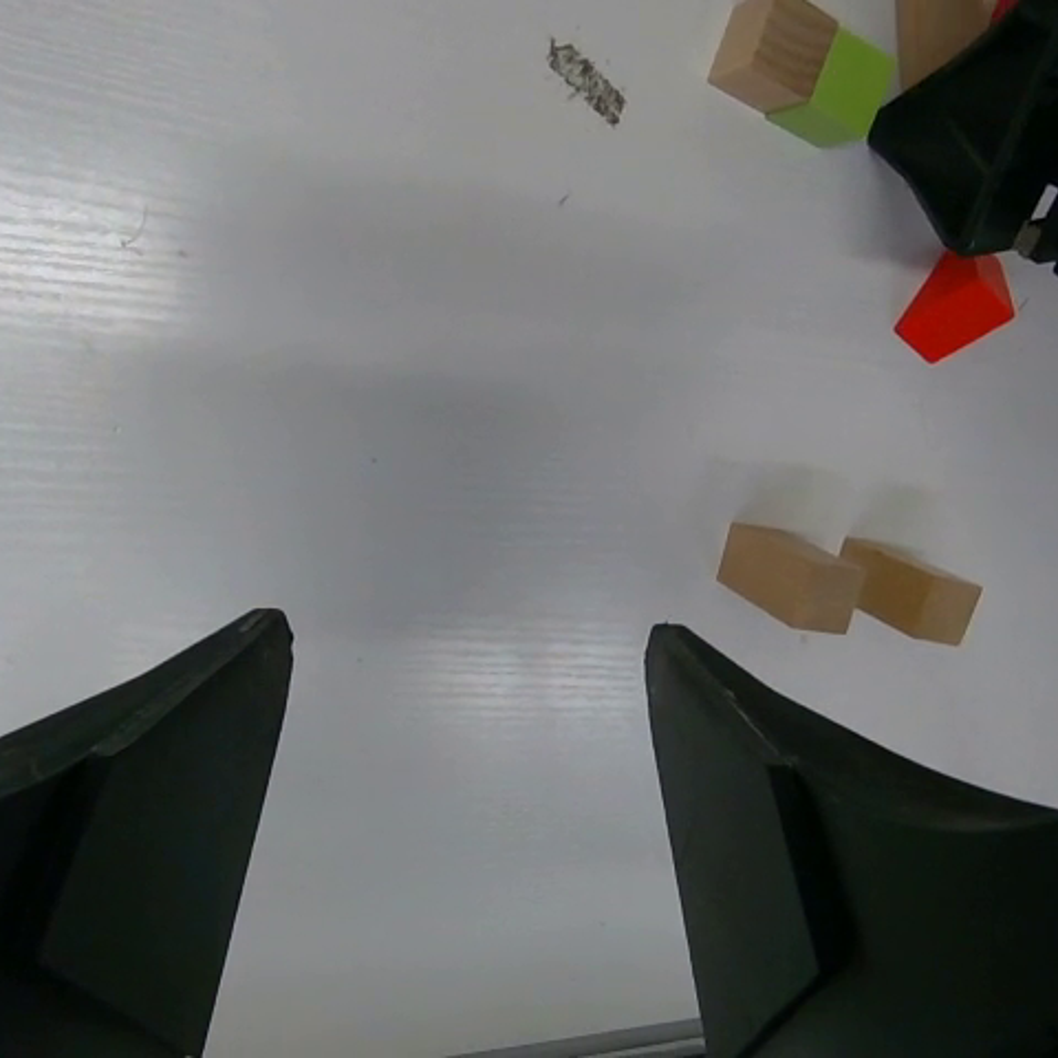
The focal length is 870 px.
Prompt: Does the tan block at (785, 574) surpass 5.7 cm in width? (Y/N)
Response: N.

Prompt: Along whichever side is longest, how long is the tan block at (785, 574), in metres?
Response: 0.053 m.

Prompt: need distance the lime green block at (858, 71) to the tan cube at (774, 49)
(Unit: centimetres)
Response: 3.1 cm.

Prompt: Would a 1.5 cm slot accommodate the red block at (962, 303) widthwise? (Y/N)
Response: N.

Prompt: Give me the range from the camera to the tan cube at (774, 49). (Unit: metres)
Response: 0.262 m.

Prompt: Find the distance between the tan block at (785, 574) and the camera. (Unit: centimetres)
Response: 30.1 cm.

